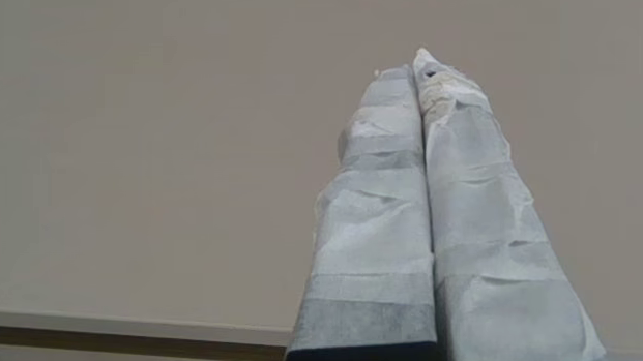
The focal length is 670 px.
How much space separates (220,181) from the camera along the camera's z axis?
26.2 centimetres

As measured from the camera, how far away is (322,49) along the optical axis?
0.292 m

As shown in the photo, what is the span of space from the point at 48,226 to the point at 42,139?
0.129 feet

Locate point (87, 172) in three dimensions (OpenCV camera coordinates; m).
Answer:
(-0.090, -0.004, 0.265)

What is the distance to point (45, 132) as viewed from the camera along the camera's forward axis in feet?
0.899

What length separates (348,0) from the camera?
1.000 ft

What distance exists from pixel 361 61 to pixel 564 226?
10.9cm

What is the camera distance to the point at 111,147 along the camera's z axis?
0.270m

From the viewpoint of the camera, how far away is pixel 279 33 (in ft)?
0.971

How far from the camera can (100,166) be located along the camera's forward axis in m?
0.266

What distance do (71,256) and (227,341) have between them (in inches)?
2.59

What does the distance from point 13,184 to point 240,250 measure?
0.304 feet

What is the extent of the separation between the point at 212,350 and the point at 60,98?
0.411 feet

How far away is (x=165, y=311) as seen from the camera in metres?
0.239

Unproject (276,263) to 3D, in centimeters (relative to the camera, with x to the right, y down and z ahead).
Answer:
(-1.5, 2.9, 24.5)

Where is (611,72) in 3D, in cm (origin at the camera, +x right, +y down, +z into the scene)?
(12.8, -4.7, 28.3)

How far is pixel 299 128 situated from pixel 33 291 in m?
0.113

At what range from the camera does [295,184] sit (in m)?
0.260
